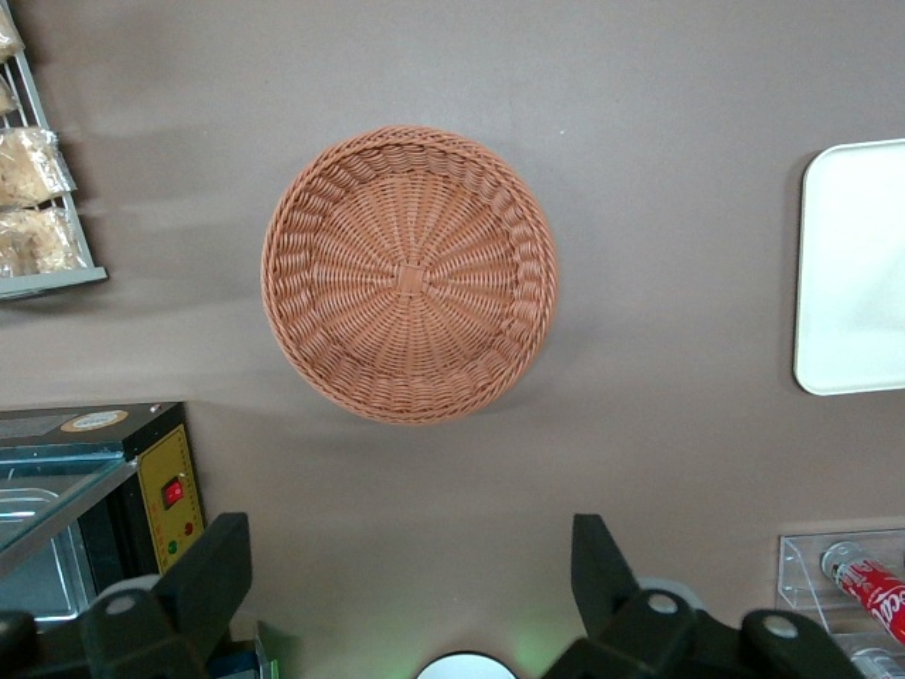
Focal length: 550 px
Query: Could you estimate how far the basket at (410,265) is from the fingertips of the gripper? [centimeters] No need to be exact. Answer in JSON.
Result: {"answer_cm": 44}
